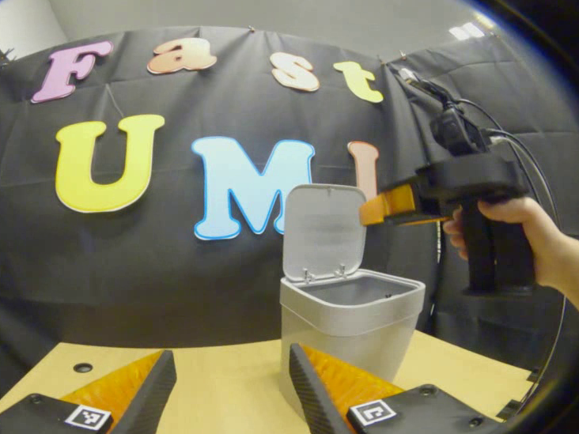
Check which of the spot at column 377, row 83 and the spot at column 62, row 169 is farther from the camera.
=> spot at column 377, row 83
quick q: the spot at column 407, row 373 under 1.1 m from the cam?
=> yes
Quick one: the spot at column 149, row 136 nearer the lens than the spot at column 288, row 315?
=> no
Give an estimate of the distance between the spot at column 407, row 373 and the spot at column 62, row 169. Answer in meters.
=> 1.181
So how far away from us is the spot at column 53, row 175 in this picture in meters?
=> 0.500
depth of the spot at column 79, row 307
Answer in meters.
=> 0.511
